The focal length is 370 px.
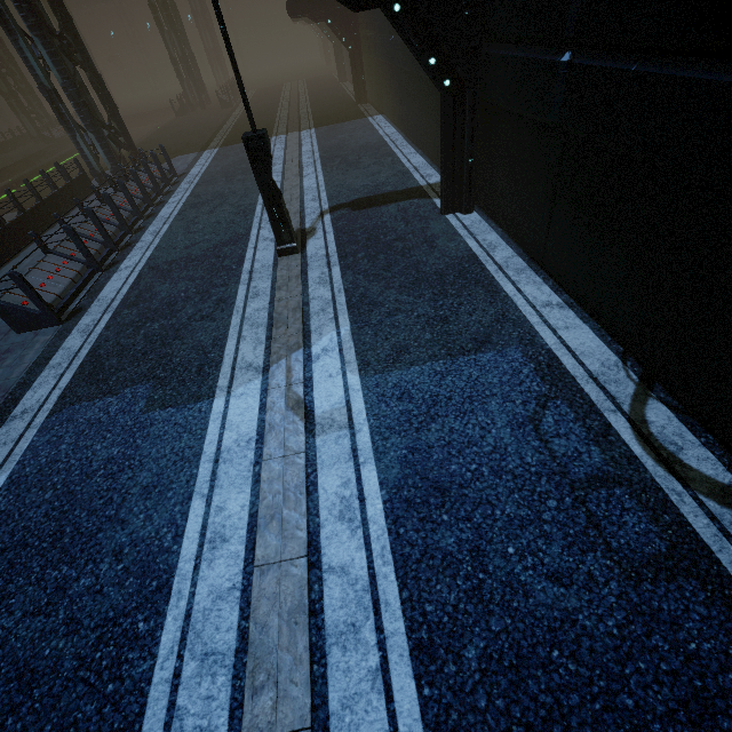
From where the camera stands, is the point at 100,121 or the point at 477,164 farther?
the point at 100,121

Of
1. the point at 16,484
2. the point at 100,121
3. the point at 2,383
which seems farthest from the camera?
the point at 100,121

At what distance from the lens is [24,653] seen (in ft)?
11.4

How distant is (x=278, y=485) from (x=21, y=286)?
716 centimetres

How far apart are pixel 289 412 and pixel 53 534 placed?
3.06 metres

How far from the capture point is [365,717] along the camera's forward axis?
2.81 meters

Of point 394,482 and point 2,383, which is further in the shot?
point 2,383

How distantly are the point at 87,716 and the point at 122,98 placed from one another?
76518 mm

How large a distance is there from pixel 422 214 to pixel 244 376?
20.7ft

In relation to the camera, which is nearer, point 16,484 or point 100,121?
point 16,484

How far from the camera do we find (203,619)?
11.3 ft

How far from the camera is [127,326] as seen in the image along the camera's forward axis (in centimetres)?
748

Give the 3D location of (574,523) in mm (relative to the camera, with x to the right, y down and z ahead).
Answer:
(2040, 1537, 3576)

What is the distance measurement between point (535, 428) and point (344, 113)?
22.3 m

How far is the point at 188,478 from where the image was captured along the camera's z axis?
4609mm

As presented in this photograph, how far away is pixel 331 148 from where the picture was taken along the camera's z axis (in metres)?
15.5

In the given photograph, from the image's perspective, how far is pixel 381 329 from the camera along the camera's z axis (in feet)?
20.3

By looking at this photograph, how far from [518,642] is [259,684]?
7.11 ft

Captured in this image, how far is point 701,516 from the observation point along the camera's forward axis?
346cm

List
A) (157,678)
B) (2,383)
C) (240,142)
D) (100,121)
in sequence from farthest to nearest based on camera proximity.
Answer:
1. (240,142)
2. (100,121)
3. (2,383)
4. (157,678)

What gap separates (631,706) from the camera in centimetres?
264

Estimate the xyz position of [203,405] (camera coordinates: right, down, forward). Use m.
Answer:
(-2.45, 0.59, 5.51)

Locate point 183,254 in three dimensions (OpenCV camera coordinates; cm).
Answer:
(-484, -296, 971)
